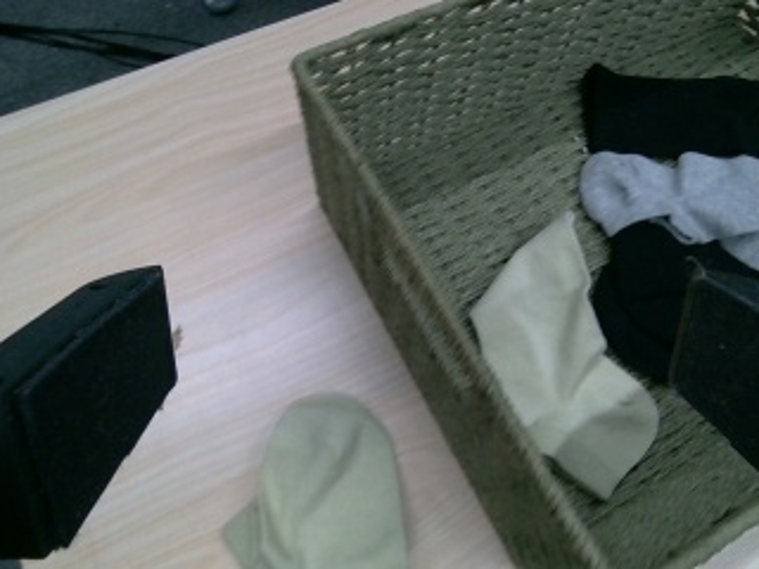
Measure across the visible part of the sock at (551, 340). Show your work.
Real size ≈ 14.1 cm
Opposite edges: (514, 254), (616, 487)
Apparent size = √((616 - 514)² + (487 - 254)²) = 254 px
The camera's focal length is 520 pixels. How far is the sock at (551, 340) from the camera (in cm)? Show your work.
Distance = focal length × real size / apparent size = 520 × 14.1 / 254 = 28.9 cm
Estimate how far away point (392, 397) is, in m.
0.30
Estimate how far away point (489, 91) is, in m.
0.34
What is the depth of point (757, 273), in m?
0.32
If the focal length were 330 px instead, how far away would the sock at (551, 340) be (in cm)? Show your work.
Distance = focal length × real size / apparent size = 330 × 14.1 / 254 = 18.3 cm
